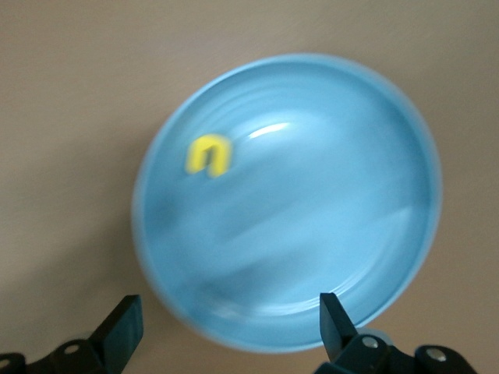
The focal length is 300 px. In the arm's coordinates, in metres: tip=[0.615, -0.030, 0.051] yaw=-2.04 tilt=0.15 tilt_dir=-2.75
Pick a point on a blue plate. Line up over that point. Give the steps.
Blue plate: pixel (288, 187)
Where the gripper would land: (226, 257)
Gap right in the image ≈ 0.044 m
Gap up in the image ≈ 0.049 m
Image right, in the arm's axes = (cos(yaw), sin(yaw)) = (cos(-2.04), sin(-2.04)) = (-0.452, -0.892)
Image up, in the arm's axes = (-sin(yaw), cos(yaw)) = (0.892, -0.452)
Move = gap right · image right + gap up · image up = 0.044 · (-0.452, -0.892) + 0.049 · (0.892, -0.452) = (0.024, -0.061) m
Goal = tip + move = (0.615, -0.030) + (0.024, -0.061) = (0.639, -0.091) m
Distance to move = √(0.024² + (-0.061)²) = 0.066 m
Lined up before the move (within 0.02 m)? 0.066 ≥ 0.02, so no
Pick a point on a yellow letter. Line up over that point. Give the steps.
Yellow letter: pixel (217, 144)
Where the gripper would land: (226, 257)
Gap right in the image ≈ -0.004 m
Gap up in the image ≈ 0.080 m
Image right, in the arm's axes = (cos(yaw), sin(yaw)) = (cos(-2.04), sin(-2.04)) = (-0.452, -0.892)
Image up, in the arm's axes = (-sin(yaw), cos(yaw)) = (0.892, -0.452)
Move = gap right · image right + gap up · image up = -0.004 · (-0.452, -0.892) + 0.080 · (0.892, -0.452) = (0.073, -0.033) m
Goal = tip + move = (0.615, -0.030) + (0.073, -0.033) = (0.688, -0.063) m
Distance to move = √(0.073² + (-0.033)²) = 0.080 m
Lined up before the move (within 0.02 m)? 0.080 ≥ 0.02, so no
